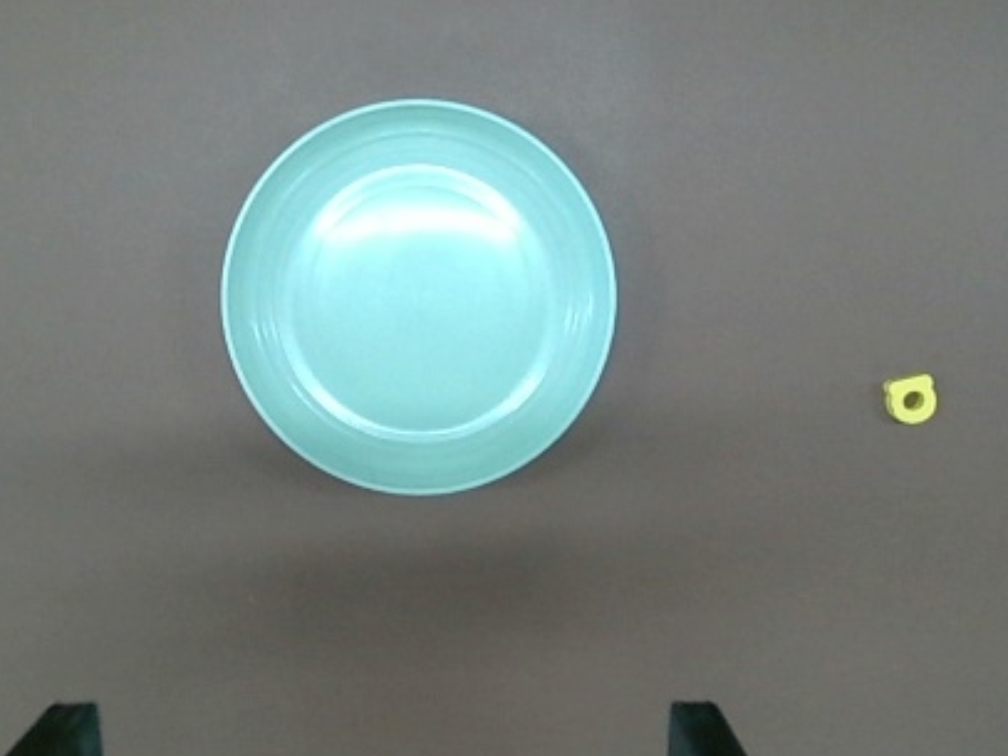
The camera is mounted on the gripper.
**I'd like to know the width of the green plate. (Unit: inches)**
Around 7.8 in

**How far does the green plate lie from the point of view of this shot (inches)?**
Around 19.7 in

